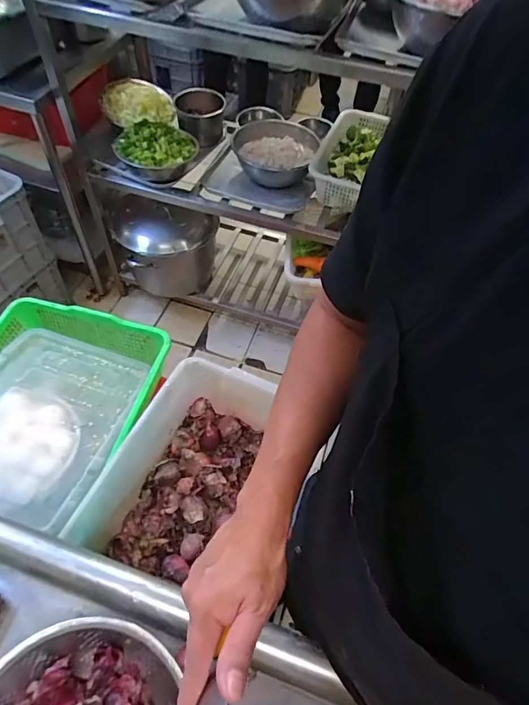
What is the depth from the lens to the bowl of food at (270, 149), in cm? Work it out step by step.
Opposite edges: (231, 147), (319, 147)
True size across the view ~ 29.4 cm
Size in the image = 319 - 231 = 88 px
Focal length ~ 420 px
Distance from the camera = focal length * true size / size in the image = 420 * 29.4 / 88 = 140.3 cm
